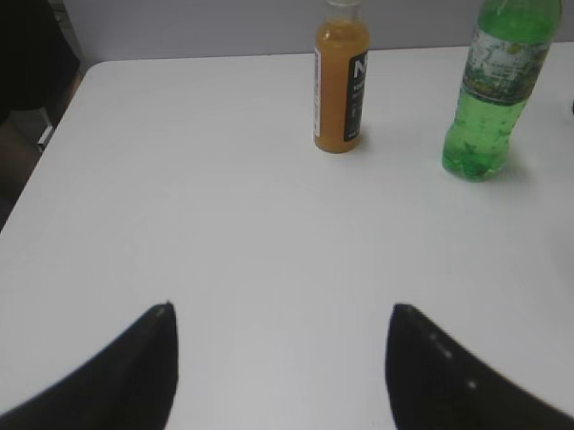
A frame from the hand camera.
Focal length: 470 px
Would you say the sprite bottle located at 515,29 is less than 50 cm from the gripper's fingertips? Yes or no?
yes
